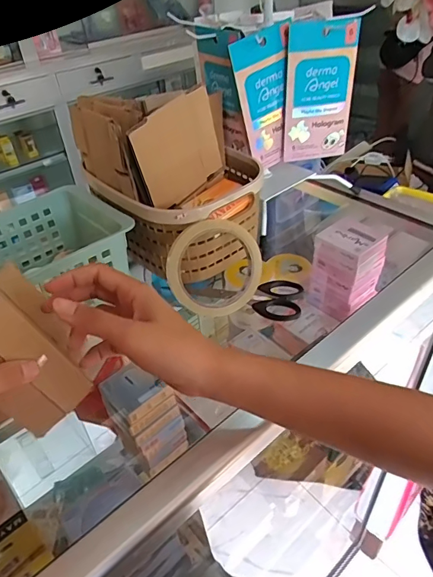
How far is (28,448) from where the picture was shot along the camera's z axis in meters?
0.744

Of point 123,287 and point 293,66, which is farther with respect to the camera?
point 293,66

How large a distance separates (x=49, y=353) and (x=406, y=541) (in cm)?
119.9

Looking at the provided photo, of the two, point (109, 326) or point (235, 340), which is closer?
point (109, 326)

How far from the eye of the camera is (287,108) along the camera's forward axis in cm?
49.0

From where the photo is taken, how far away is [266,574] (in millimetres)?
1120

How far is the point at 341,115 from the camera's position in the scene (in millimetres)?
506

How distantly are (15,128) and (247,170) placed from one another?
5.392 feet

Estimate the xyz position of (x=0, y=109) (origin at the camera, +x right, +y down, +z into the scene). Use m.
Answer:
(-0.766, -0.637, 1.559)

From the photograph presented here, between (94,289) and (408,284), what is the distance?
44.6cm

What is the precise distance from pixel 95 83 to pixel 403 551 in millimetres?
1885

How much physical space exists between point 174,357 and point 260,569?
1084 millimetres

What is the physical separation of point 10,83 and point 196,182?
55.38 inches

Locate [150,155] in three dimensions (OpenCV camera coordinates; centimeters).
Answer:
(-6.3, -12.7, 41.9)

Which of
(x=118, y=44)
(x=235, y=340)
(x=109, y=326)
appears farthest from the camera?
(x=118, y=44)

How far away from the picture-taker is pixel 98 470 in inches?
30.49

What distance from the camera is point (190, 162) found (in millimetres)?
463

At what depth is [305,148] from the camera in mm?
518

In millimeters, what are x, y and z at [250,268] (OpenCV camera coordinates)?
(35, -21, 450)

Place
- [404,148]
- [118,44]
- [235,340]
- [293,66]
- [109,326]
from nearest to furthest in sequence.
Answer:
[109,326], [293,66], [235,340], [404,148], [118,44]

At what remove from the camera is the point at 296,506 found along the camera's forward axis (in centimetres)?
123.9

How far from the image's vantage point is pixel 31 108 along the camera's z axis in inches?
63.12

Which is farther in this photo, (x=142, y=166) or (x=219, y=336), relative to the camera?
(x=219, y=336)
